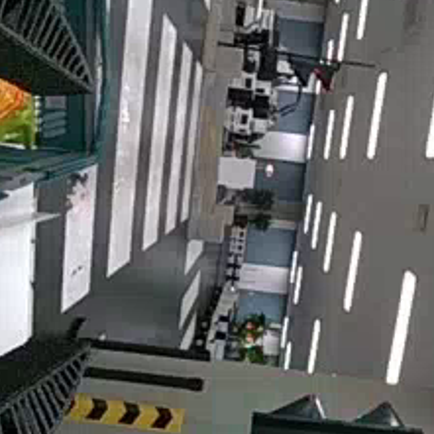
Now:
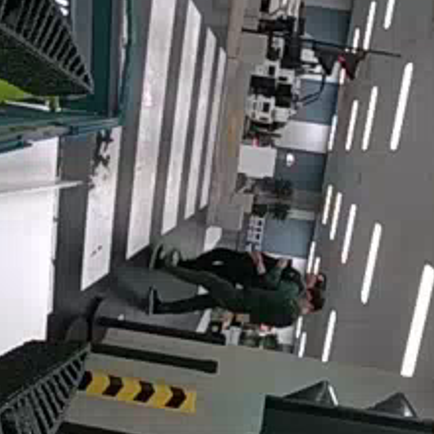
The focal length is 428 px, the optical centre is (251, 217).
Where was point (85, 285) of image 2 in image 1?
[65, 307]
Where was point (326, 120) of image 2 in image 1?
[304, 130]
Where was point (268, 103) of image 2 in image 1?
[246, 114]
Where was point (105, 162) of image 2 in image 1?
[82, 180]
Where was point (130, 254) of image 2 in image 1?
[110, 272]
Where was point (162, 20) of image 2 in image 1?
[137, 36]
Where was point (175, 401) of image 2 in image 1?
[161, 422]
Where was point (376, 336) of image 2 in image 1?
[360, 344]
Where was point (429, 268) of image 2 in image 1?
[409, 275]
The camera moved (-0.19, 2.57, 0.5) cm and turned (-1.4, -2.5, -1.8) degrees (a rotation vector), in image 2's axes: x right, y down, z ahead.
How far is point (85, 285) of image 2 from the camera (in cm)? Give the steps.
Match in image 1: (65, 307)
Lens distortion: small
Without the rotation = (65, 307) rotated by (1.4, 2.5, 1.8) degrees = (85, 289)
Parallax in y = 289 - 285 = 4 px, too small to triangulate
Depth by eye ≈ 263.0 cm
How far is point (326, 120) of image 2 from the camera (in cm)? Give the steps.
Match in image 1: (304, 130)
Lens distortion: small
Without the rotation = (304, 130) rotated by (1.4, 2.5, 1.8) degrees = (326, 120)
Parallax in x = 326 - 326 = 0 px, too small to triangulate
Depth by eye ≈ 1411.0 cm
